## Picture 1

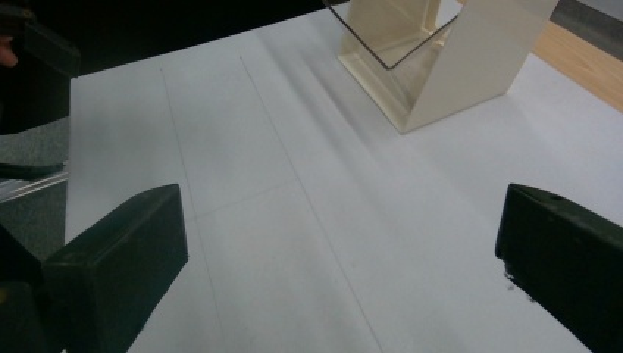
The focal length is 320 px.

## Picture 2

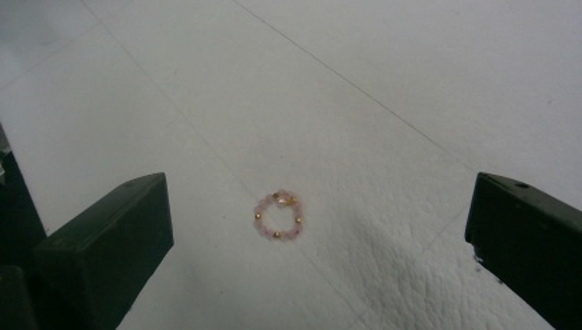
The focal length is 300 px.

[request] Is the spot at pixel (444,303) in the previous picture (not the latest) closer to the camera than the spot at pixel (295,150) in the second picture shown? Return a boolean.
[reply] False
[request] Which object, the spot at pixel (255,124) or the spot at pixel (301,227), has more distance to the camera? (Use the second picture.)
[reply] The spot at pixel (255,124).
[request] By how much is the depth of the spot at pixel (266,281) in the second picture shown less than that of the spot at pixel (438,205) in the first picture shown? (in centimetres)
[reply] 10.6 cm.
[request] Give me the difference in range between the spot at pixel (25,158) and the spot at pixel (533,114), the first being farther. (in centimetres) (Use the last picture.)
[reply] 5.1 cm.
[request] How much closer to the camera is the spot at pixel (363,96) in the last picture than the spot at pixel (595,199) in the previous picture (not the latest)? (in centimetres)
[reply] 6.7 cm.
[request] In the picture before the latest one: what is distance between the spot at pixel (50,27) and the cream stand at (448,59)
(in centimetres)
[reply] 108.5 cm.
